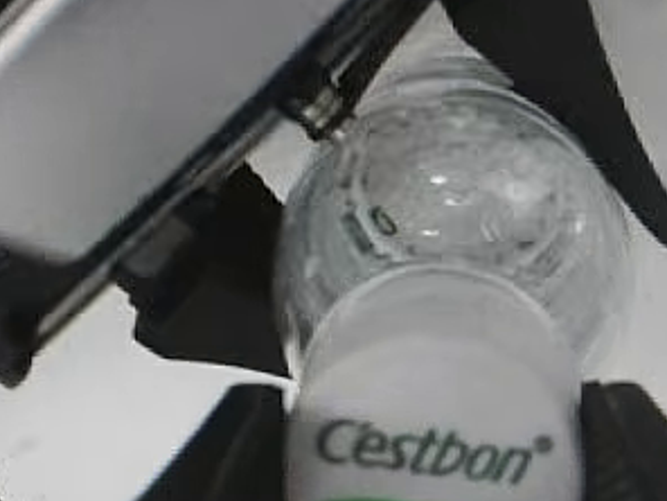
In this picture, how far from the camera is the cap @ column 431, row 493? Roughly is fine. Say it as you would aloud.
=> One hundred ten millimetres
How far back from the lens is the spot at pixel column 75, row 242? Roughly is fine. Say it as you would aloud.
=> One hundred nineteen millimetres
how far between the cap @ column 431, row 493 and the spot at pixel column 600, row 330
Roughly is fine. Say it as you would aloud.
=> Sixty-six millimetres
